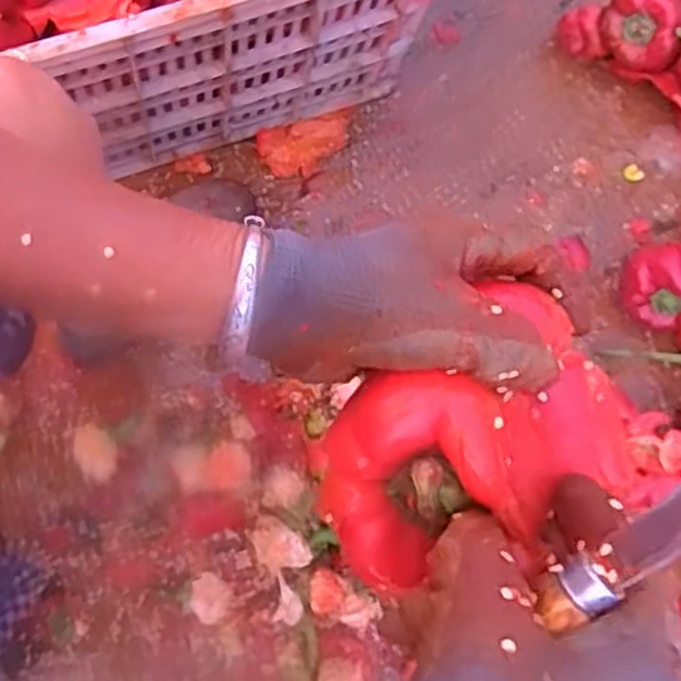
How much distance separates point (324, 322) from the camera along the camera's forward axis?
0.980 ft

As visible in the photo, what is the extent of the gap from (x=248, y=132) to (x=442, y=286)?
56.3cm

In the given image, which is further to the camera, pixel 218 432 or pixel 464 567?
pixel 218 432

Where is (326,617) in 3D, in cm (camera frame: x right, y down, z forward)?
(-2.5, 25.4, 77.6)

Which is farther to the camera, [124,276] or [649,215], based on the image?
[649,215]

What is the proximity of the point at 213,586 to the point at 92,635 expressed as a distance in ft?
0.422

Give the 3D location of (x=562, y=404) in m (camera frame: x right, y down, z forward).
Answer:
(0.088, 0.023, 0.358)

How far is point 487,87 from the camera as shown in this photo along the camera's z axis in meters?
0.886

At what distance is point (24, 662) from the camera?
71.6 centimetres

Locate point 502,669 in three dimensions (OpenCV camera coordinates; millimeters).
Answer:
(43, 95, 259)

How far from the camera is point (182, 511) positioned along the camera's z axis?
0.734m

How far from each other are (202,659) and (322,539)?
16.4 cm

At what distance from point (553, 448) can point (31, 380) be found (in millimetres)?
560

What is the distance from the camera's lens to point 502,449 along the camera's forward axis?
31.6cm

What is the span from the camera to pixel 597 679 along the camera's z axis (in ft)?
0.861

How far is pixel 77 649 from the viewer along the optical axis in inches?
28.88

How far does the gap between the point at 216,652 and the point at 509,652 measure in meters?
0.562

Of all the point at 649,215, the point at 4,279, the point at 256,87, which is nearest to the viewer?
the point at 4,279

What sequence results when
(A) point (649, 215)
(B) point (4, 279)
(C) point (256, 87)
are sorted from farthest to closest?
1. (A) point (649, 215)
2. (C) point (256, 87)
3. (B) point (4, 279)

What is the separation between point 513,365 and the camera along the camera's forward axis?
1.023 ft

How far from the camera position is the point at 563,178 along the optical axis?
2.870 ft
